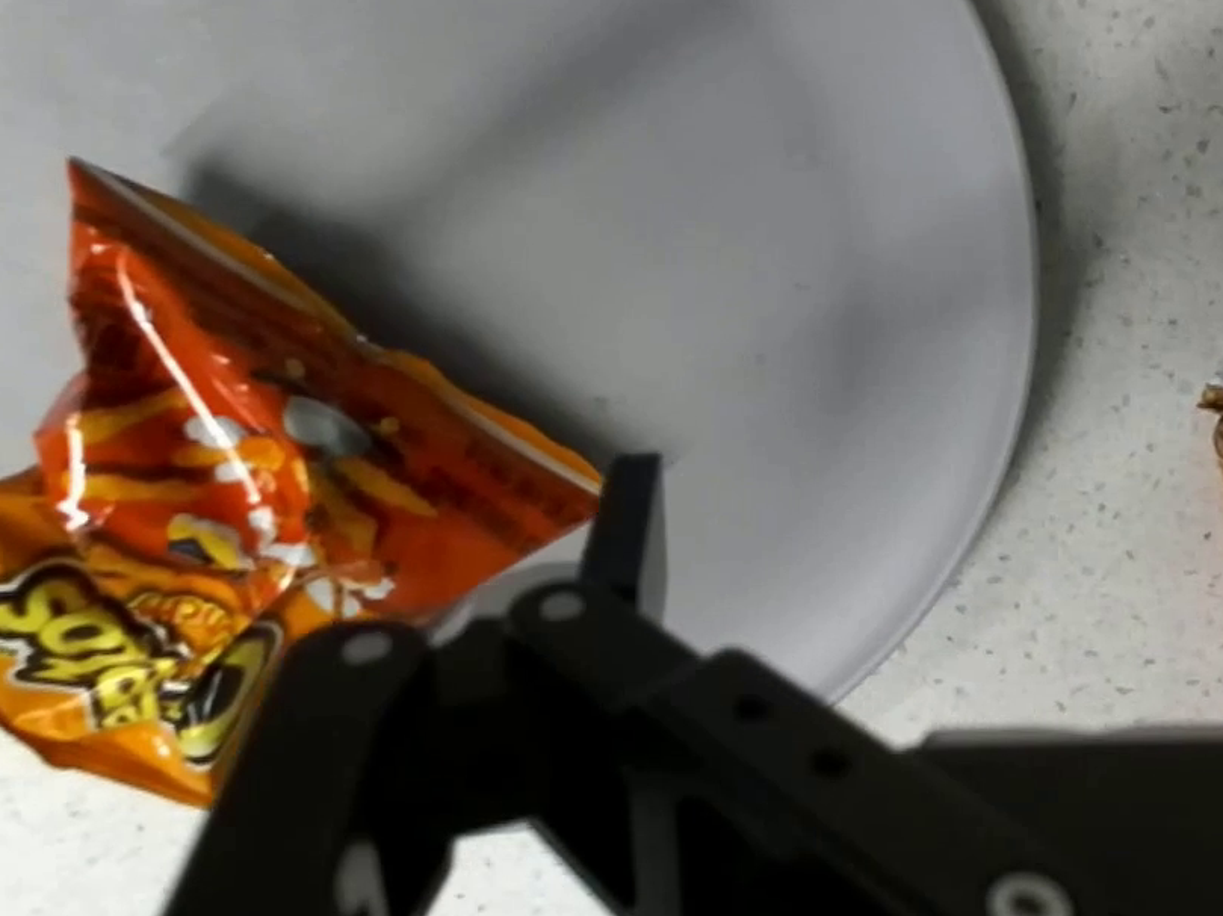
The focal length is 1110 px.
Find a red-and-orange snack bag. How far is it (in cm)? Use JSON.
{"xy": [277, 487], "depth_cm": 20.3}
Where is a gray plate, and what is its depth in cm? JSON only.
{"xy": [585, 74], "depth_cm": 21.6}
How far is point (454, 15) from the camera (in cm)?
21.0
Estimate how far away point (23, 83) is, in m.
0.211
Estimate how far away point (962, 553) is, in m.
0.257
